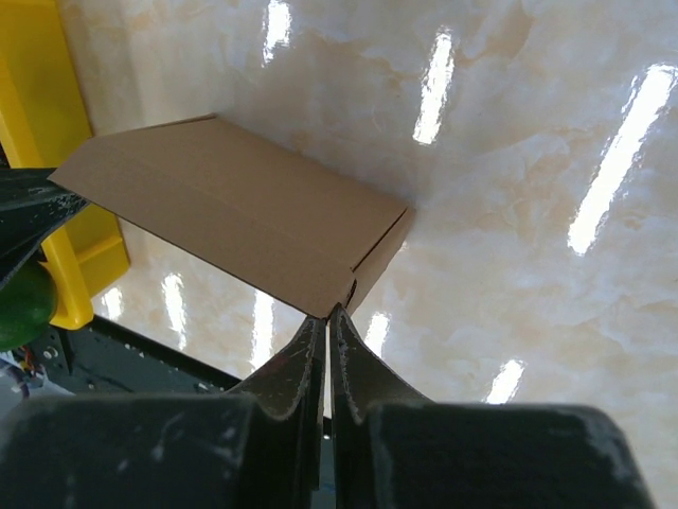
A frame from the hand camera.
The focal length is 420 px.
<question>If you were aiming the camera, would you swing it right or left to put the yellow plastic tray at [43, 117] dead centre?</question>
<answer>Left</answer>
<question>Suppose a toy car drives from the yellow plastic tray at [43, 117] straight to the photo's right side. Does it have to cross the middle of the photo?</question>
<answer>Yes</answer>
